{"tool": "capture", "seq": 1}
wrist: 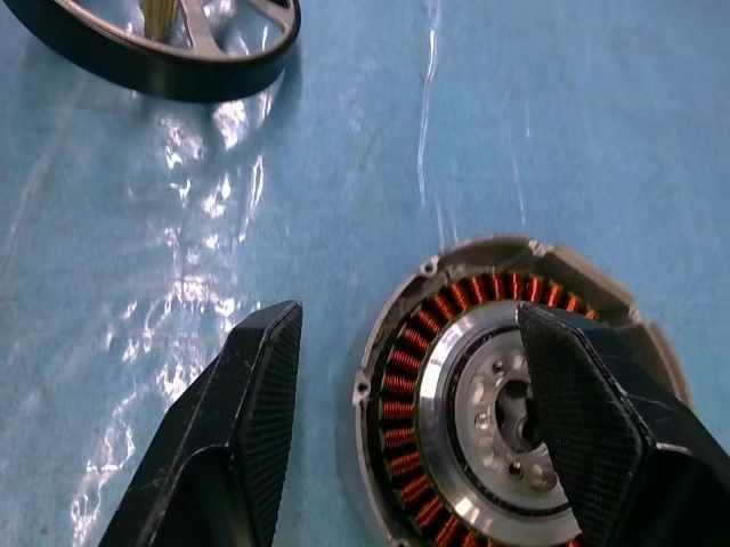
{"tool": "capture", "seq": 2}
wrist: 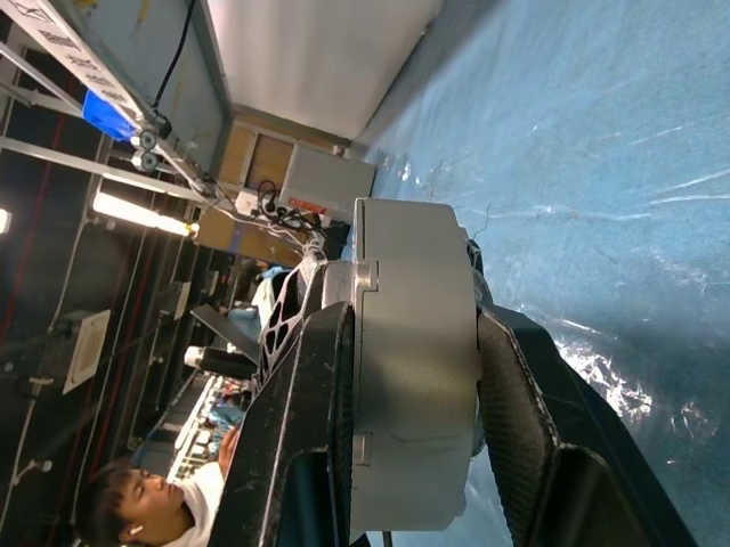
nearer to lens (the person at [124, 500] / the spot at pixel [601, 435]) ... the spot at pixel [601, 435]
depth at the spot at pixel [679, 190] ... 180 mm
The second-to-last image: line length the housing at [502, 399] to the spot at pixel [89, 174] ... 134 mm
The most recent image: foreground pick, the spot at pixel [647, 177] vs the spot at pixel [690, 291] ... the spot at pixel [690, 291]
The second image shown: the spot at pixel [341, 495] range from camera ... 63 mm
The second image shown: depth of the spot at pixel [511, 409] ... 73 mm
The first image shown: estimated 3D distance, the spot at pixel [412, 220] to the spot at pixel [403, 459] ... 83 mm
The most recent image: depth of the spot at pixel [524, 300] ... 267 mm
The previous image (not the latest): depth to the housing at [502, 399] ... 114 mm
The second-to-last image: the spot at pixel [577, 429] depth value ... 76 mm
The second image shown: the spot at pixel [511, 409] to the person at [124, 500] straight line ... 1160 mm
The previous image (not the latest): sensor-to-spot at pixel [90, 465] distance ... 110 mm
